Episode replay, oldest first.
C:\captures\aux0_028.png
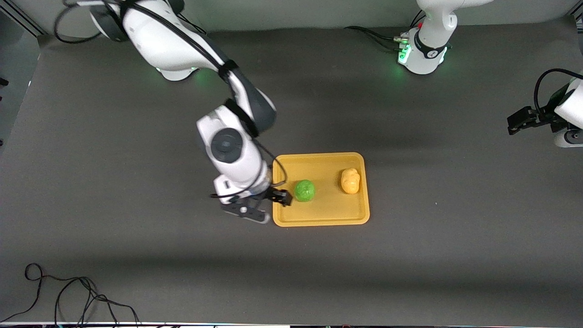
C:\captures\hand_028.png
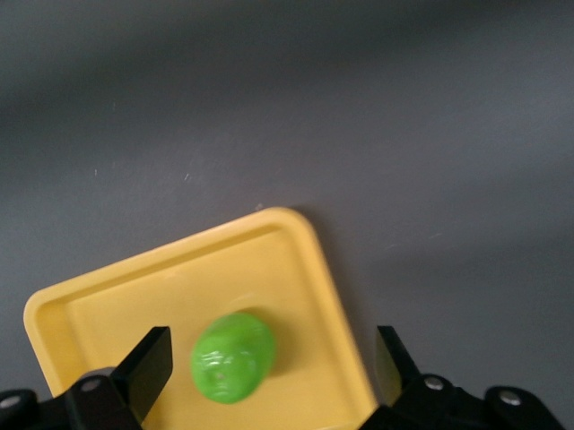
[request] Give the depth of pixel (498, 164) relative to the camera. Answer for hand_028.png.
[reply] 30.6 cm.
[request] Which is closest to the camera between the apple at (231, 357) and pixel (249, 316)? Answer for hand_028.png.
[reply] The apple at (231, 357).
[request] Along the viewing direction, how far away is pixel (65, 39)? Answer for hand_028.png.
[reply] 34.8 cm.
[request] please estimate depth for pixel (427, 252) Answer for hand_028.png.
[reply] 32.2 cm.
